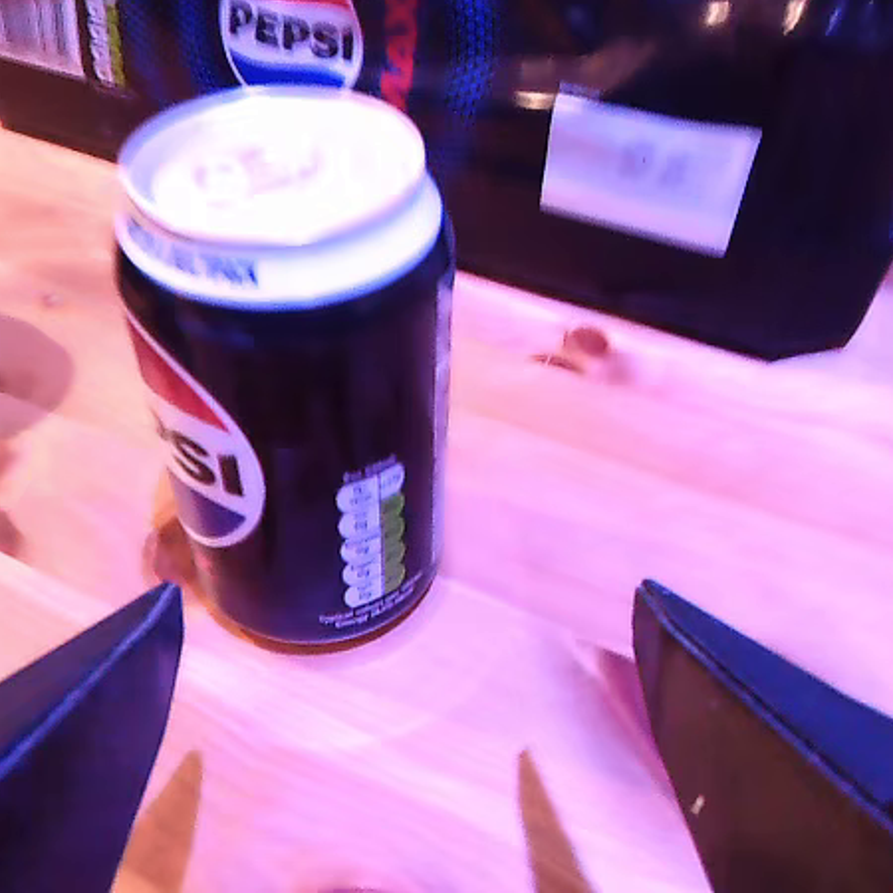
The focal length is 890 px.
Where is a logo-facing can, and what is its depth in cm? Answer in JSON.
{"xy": [286, 262], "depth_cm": 14.4}
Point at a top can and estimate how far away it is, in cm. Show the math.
Position in the image: (272, 197)
Edge pixels: (127, 198), (439, 198)
Span in the image = 439 - 127 = 312 px
Physical span ≈ 5.4 cm
Distance = focal length × physical span / span in the image = 890 × 5.4 / 312 = 15.4 cm
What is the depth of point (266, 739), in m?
0.200
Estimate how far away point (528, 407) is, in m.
0.278
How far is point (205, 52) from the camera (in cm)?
33.1
